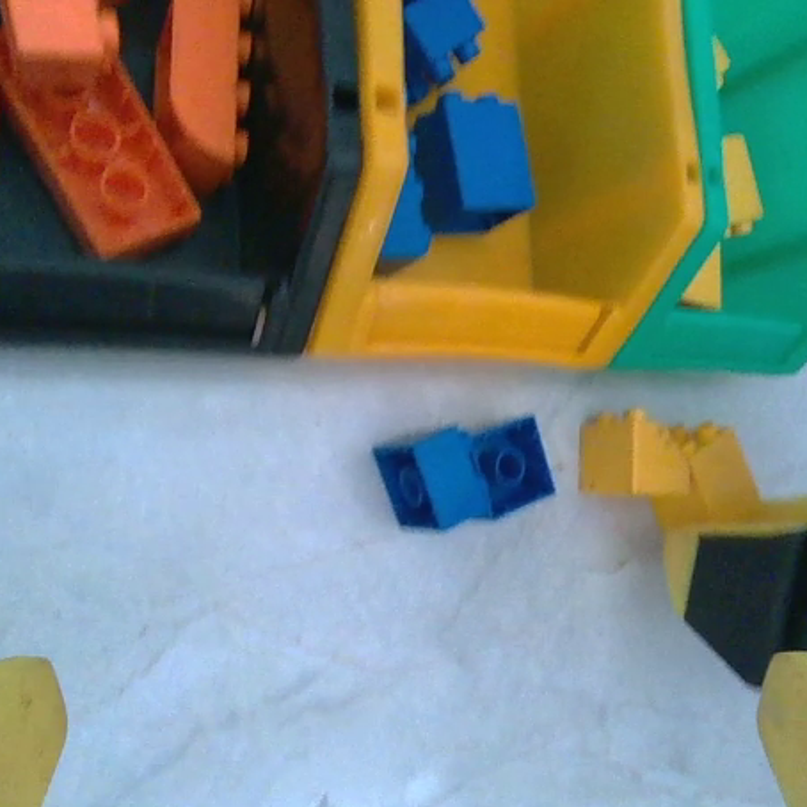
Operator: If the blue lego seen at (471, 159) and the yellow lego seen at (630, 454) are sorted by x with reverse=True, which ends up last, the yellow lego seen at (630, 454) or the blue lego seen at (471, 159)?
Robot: The blue lego.
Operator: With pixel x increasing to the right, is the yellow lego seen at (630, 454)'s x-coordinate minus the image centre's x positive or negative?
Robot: Positive.
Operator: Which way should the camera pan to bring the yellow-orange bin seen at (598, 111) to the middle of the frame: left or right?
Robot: Right.
